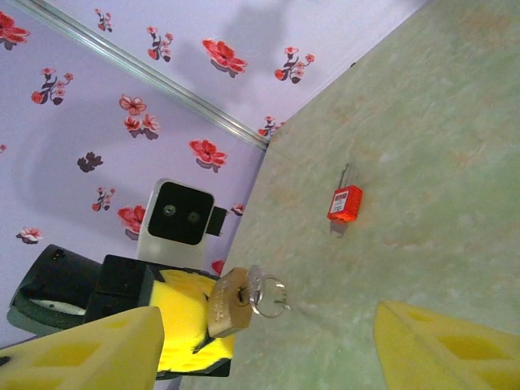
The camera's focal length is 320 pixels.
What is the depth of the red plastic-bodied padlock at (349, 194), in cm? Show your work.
Actual size ≈ 3.8 cm
Opposite edges: (335, 191), (361, 198)
Size in pixels = sqrt((361 - 335)^2 + (198 - 191)^2) = 27 px
Depth = focal length * actual size / size in pixels = 320 * 3.8 / 27 = 45.0 cm
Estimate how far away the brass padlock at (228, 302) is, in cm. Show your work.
Actual size ≈ 2.0 cm
Opposite edges: (208, 302), (249, 302)
Size in pixels = 249 - 208 = 41 px
Depth = focal length * actual size / size in pixels = 320 * 2.0 / 41 = 15.6 cm
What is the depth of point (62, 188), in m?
0.742
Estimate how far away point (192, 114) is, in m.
0.938
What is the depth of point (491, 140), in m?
0.297
